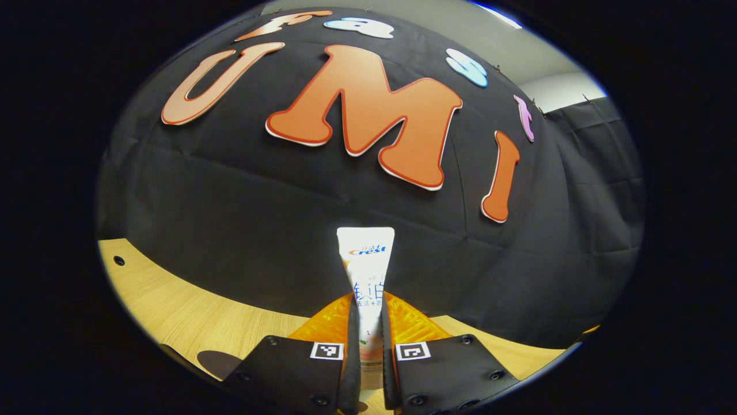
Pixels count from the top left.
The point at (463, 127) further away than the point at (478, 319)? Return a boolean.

False

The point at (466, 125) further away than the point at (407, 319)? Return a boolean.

True

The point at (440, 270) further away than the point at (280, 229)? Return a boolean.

True

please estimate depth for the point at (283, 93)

10.0 inches.

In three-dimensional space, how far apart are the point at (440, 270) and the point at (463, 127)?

16.6 inches.

